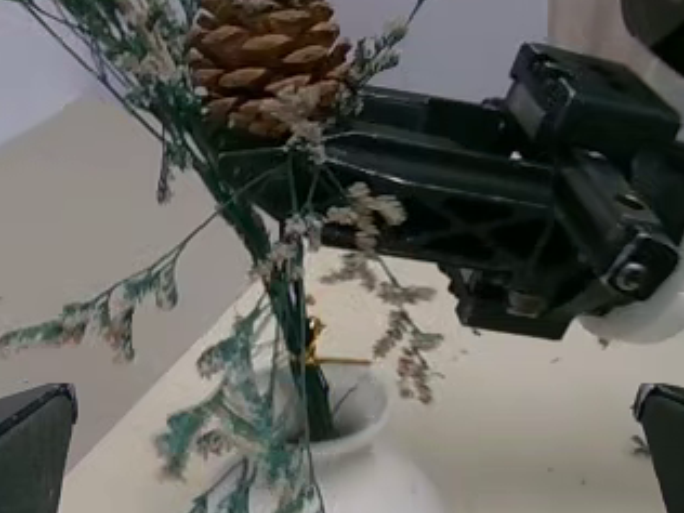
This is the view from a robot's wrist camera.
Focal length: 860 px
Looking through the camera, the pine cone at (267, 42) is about 175mm away.
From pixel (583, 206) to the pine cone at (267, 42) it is 73mm.
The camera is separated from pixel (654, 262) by 181mm.
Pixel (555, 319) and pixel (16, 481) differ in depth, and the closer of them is pixel (16, 481).
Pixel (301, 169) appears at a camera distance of 178mm.
